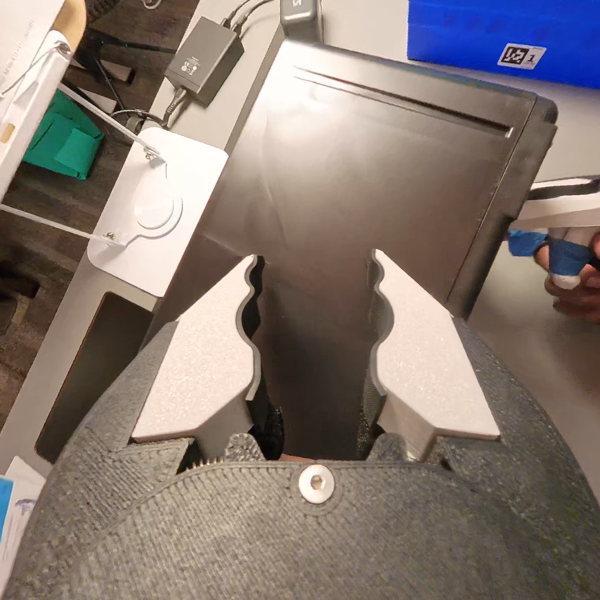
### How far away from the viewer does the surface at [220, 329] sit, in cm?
9.1 centimetres

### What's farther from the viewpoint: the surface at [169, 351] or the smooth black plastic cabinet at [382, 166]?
the smooth black plastic cabinet at [382, 166]

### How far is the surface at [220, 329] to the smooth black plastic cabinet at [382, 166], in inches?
4.8 inches

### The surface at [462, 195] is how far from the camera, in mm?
141 millimetres

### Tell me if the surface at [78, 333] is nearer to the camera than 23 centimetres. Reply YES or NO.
NO

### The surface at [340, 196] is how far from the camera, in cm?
15.7 centimetres

